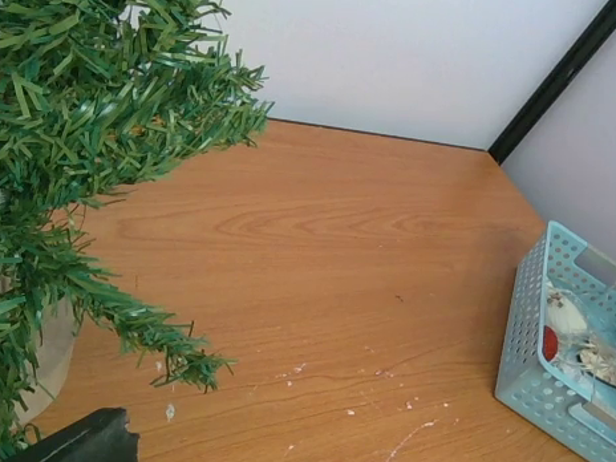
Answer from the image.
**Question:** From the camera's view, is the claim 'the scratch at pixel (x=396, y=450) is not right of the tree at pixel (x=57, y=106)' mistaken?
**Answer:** yes

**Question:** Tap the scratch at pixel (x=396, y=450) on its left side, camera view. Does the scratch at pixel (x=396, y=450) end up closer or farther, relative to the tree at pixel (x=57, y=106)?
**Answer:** farther

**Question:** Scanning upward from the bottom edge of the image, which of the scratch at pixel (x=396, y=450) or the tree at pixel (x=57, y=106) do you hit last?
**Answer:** the tree

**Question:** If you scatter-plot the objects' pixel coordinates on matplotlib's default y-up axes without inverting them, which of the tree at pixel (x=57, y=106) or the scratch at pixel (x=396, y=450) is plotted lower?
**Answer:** the tree

